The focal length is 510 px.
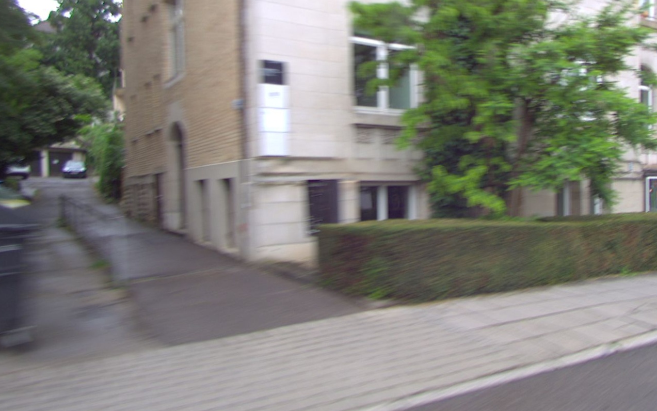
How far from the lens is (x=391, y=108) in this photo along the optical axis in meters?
11.2

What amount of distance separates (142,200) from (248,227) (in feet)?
34.4

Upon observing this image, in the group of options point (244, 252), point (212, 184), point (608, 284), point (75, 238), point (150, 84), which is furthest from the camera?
point (150, 84)

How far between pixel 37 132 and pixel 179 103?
67.4 ft

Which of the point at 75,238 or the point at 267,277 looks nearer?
the point at 267,277

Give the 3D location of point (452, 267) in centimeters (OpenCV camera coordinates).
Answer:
(172, 82, 695)

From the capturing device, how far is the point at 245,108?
33.7ft

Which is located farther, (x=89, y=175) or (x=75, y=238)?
(x=89, y=175)

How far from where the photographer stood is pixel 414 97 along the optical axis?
11514mm

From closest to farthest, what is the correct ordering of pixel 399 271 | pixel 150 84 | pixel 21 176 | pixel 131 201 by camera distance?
pixel 399 271
pixel 150 84
pixel 131 201
pixel 21 176

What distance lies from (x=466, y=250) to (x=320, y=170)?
3964mm

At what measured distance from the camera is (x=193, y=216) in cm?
1353

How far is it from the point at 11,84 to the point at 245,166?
77.7 feet

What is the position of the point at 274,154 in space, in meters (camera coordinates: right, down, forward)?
(-1.00, -0.92, 9.77)

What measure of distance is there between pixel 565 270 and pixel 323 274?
13.2ft

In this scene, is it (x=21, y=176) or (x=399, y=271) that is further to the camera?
(x=21, y=176)

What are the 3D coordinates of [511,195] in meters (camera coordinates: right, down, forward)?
(3.71, -0.20, 10.11)

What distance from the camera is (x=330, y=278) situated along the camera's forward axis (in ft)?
24.2

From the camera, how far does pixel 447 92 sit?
9.20 metres

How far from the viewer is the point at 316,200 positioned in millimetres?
8378

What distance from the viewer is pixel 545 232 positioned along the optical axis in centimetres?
787

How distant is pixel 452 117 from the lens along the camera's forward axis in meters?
11.5

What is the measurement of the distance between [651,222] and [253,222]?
7677 millimetres
